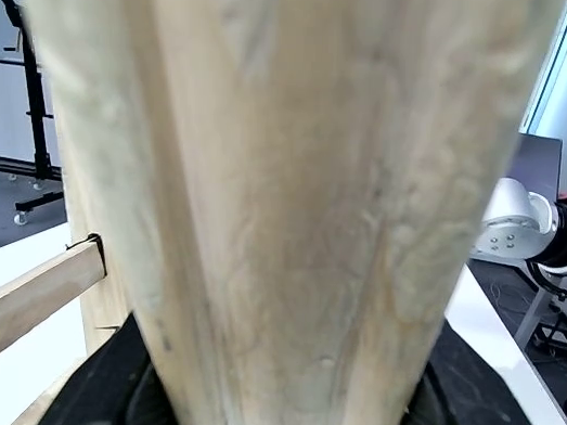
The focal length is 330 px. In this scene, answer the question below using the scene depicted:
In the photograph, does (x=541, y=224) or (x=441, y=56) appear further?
(x=541, y=224)

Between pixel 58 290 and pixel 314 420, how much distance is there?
8.16 inches

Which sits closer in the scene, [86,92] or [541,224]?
[86,92]

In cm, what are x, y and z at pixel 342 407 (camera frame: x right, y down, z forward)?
(1.1, 3.8, 6.0)

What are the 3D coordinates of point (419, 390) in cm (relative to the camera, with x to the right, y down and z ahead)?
(2.6, 3.4, 5.9)

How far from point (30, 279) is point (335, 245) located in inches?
8.16

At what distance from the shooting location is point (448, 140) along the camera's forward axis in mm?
65

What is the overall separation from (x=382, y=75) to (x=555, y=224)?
0.33 metres

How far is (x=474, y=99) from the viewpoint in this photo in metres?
0.07

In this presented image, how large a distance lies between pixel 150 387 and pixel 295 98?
5.9cm

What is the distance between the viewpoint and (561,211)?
0.996 ft

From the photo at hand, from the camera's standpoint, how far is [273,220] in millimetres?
57

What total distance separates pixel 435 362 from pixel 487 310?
1.644 ft

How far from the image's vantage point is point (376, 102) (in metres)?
0.07

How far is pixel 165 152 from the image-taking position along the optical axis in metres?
0.06

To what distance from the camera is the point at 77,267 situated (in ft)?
0.73

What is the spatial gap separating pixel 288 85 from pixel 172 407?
6.5 centimetres

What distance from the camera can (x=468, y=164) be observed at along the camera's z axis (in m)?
0.06

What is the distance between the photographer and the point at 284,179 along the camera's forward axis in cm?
5.5

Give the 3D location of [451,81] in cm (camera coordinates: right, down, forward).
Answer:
(3.2, -2.4, 6.4)

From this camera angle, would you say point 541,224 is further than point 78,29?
Yes
